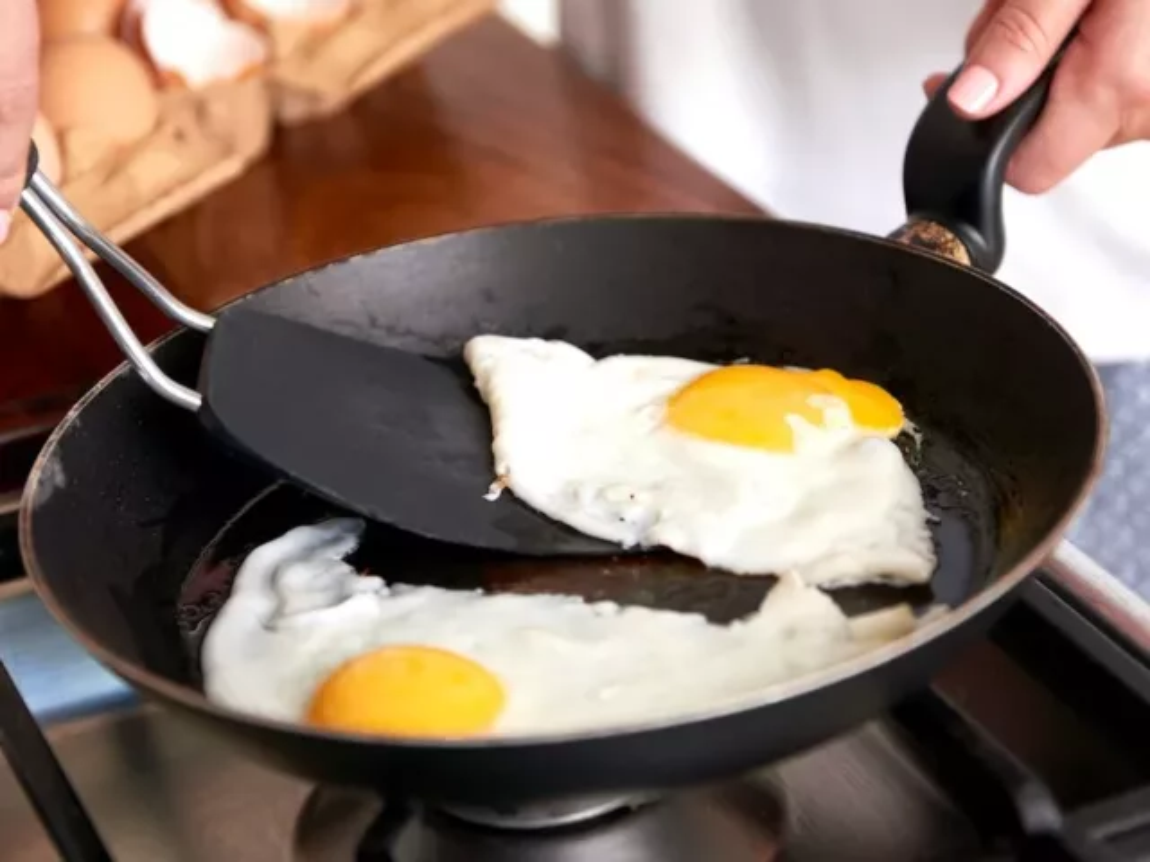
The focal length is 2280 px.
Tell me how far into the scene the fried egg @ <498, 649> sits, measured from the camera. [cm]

It's 48.6 cm away.

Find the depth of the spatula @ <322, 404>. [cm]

Roughly 54.5 cm from the viewpoint.

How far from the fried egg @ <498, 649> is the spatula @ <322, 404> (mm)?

About 90 mm apart.

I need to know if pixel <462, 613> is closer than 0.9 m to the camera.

yep

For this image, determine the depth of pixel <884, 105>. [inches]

Roughly 28.2 in from the viewpoint.

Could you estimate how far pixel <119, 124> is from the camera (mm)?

Roughly 682 mm from the viewpoint.

